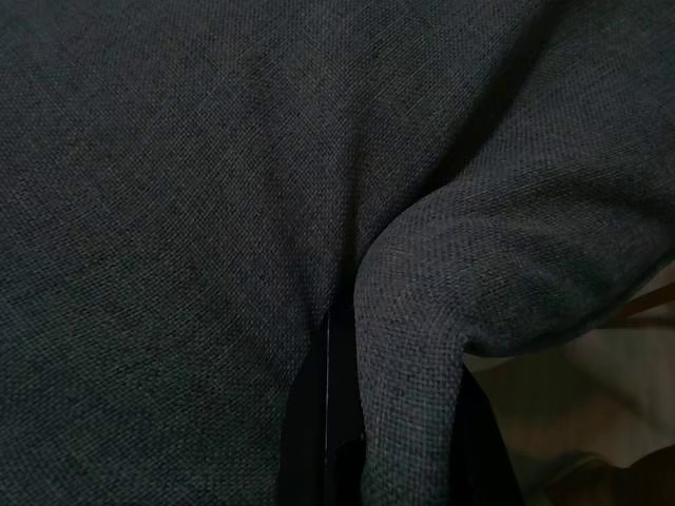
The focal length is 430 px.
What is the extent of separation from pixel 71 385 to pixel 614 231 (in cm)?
11.2

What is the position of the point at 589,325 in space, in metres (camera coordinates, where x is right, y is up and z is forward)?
(0.057, -0.017, 0.096)

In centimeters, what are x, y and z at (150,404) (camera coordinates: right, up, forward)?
(-3.3, -2.8, 7.5)

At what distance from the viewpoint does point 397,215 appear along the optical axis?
0.097m

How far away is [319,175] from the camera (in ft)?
0.301

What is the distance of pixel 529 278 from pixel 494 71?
0.050 metres

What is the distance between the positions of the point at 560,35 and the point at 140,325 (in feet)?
0.380

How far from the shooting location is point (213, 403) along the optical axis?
0.255ft

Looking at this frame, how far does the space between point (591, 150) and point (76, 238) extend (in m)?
0.108

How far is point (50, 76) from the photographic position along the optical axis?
9.4cm

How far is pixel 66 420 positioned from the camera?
7.3 cm

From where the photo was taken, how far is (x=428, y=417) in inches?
2.40

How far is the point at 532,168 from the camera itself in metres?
0.090

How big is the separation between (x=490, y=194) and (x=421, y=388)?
0.044m

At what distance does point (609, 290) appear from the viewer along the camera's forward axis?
0.094 m

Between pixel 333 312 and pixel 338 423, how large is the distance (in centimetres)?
2.5

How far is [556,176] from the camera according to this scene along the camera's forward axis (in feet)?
0.294

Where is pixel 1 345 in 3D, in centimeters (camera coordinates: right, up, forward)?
(-6.0, -1.7, 7.6)
